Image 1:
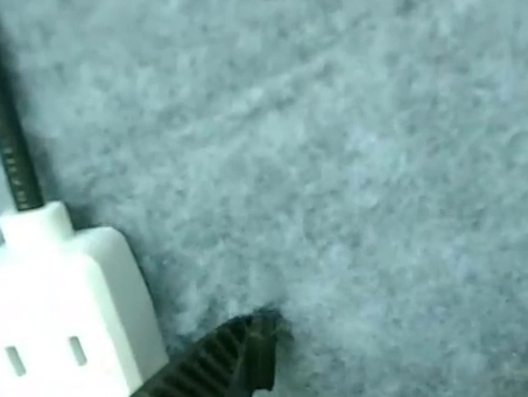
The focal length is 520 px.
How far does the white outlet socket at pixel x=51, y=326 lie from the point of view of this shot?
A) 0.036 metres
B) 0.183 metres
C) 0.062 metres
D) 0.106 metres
D)
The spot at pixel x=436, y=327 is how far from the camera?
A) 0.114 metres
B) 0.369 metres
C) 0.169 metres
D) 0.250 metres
A)
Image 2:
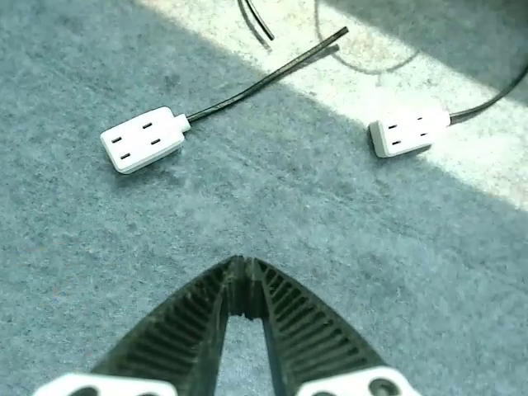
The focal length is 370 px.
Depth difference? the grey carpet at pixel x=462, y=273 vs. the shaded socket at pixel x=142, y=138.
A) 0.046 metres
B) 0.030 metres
A)
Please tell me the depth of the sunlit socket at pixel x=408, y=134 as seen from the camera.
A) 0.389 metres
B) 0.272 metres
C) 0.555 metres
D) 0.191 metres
B)
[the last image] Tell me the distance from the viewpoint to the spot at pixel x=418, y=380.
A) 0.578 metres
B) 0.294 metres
B)
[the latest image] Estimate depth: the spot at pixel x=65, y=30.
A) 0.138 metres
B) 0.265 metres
B)
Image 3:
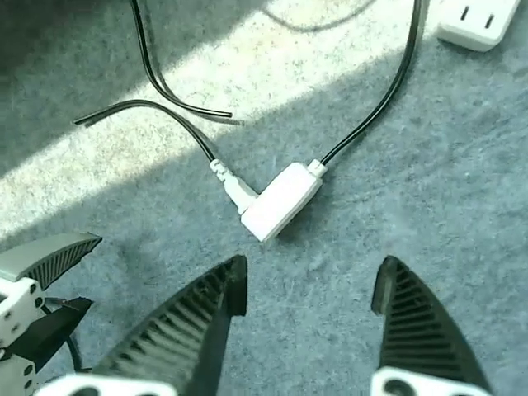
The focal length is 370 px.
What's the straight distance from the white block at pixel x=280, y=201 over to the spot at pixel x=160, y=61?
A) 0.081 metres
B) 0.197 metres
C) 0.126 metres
C)
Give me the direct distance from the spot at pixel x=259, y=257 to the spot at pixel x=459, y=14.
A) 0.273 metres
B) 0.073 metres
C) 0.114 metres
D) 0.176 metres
D)
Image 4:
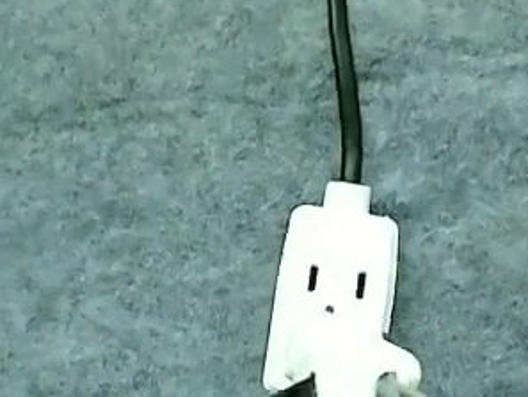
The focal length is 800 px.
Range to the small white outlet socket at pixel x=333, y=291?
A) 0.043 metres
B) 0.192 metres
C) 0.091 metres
B)
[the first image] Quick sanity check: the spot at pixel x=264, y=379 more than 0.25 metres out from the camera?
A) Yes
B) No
B)
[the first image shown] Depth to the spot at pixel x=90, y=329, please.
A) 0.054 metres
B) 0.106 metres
B)
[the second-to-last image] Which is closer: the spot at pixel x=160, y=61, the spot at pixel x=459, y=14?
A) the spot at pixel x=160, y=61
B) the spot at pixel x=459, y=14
B)
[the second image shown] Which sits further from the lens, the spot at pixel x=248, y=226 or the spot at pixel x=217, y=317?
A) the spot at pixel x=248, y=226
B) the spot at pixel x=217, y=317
A)
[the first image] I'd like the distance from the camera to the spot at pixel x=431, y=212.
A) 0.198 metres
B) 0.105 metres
B)
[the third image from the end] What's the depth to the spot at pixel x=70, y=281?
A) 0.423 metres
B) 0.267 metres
B)
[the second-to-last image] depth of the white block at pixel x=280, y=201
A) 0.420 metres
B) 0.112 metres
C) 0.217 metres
C)
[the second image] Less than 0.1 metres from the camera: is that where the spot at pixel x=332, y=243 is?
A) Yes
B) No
B)
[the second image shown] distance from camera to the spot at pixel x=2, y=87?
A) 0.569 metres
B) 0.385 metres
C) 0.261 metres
C)
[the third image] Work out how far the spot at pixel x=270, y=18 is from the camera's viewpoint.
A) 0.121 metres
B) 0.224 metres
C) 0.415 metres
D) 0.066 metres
B)
